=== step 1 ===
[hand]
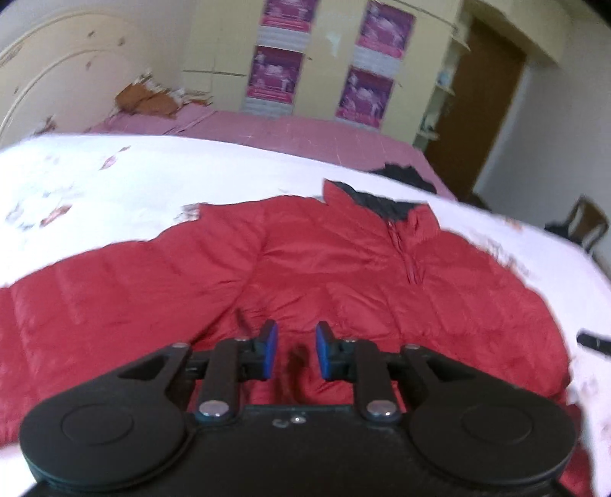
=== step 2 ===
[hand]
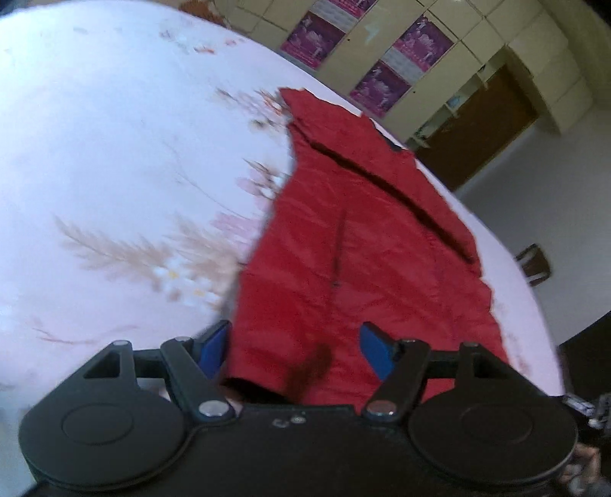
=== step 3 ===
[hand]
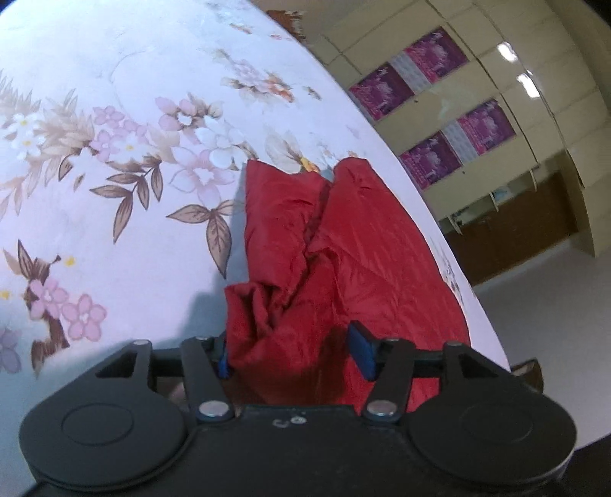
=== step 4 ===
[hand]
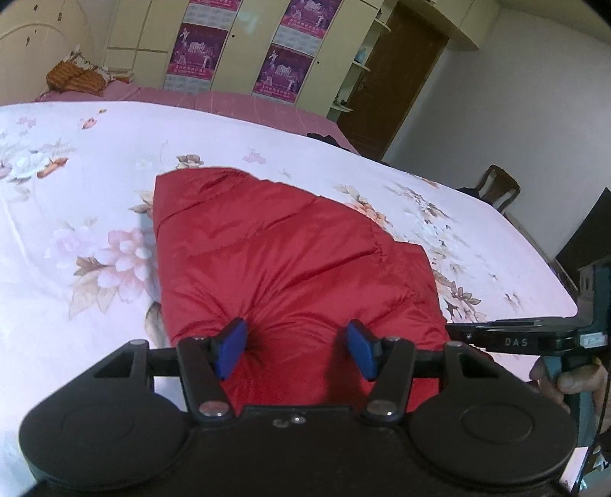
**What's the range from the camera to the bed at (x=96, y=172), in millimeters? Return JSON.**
{"answer_mm": 239}

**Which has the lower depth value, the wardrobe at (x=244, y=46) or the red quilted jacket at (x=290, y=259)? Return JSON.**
{"answer": "red quilted jacket"}

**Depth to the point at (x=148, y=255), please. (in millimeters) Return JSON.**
{"answer_mm": 200}

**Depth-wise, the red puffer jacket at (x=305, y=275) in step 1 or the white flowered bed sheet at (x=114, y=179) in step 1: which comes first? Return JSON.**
{"answer": "red puffer jacket"}

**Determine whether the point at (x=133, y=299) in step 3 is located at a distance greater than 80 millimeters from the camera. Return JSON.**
{"answer": true}

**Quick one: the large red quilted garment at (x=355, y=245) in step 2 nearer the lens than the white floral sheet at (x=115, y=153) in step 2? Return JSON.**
{"answer": false}

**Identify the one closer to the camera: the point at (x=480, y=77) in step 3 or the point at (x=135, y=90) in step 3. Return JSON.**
{"answer": "point at (x=135, y=90) in step 3"}

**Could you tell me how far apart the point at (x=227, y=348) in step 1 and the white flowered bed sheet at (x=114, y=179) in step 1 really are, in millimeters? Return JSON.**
{"answer_mm": 346}

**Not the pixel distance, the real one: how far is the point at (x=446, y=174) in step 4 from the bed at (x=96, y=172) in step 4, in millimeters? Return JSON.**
{"answer_mm": 3164}

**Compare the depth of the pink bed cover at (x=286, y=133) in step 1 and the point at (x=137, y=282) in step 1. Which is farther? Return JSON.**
{"answer": "pink bed cover at (x=286, y=133) in step 1"}

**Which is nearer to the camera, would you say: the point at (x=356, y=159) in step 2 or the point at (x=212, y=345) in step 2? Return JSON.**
{"answer": "point at (x=212, y=345) in step 2"}

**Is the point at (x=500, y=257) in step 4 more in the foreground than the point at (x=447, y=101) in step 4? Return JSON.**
{"answer": true}

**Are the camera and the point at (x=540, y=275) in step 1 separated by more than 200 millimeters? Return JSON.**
{"answer": true}

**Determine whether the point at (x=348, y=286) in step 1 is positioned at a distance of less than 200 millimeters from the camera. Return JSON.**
{"answer": false}

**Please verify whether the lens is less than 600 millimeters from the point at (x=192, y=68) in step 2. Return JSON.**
{"answer": true}

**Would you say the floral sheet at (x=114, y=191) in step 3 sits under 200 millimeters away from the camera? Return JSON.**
{"answer": true}

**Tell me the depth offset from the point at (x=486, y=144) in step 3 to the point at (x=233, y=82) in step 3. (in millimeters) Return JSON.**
{"answer_mm": -1640}

